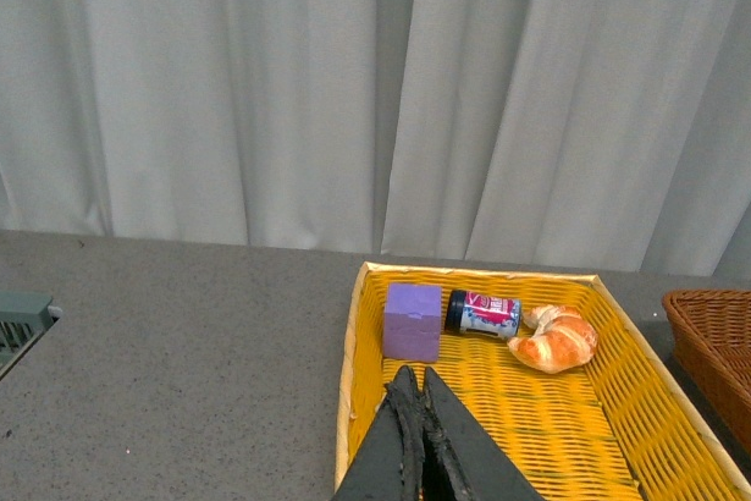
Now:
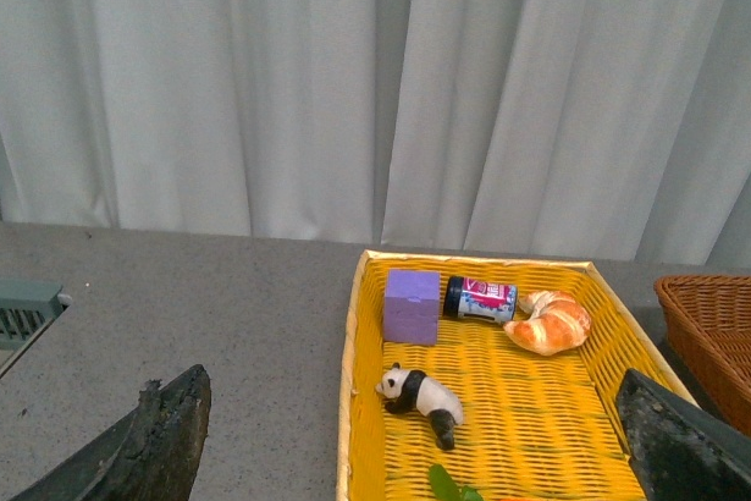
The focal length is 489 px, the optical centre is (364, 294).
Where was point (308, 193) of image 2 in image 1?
[306, 201]
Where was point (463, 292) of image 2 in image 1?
[465, 307]
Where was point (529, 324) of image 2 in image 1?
[533, 341]
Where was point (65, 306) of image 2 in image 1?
[55, 318]
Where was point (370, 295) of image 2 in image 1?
[369, 309]
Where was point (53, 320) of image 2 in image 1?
[42, 334]
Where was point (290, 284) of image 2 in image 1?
[287, 295]
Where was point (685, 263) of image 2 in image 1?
[692, 274]
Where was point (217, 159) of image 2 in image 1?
[213, 166]
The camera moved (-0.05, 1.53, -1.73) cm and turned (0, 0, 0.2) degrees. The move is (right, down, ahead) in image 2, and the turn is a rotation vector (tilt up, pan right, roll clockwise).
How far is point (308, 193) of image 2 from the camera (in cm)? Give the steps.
In image 1: (306, 201)
Lens distortion: small
With the camera's turn undone = (306, 201) rotated by (0, 0, -0.2) degrees = (306, 201)
Parallax in y = 201 − 193 = 8 px, too small to triangulate
Estimated depth ≈ 71.6 cm
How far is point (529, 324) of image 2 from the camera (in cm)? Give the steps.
In image 1: (533, 341)
Lens distortion: small
With the camera's turn undone = (533, 341) rotated by (0, 0, -0.2) degrees = (533, 340)
Parallax in y = 340 − 324 = 16 px
Pixels from centre = 340 − 294 = 46 px
Depth = (focal length × move down − pixels from centre × move ahead) ÷ parallax = (489 × 1.53 − 46 × (-1.73)) ÷ 16 = (748.17 − (-79.58)) ÷ 16 = 827.75 ÷ 16 = 51.7 cm
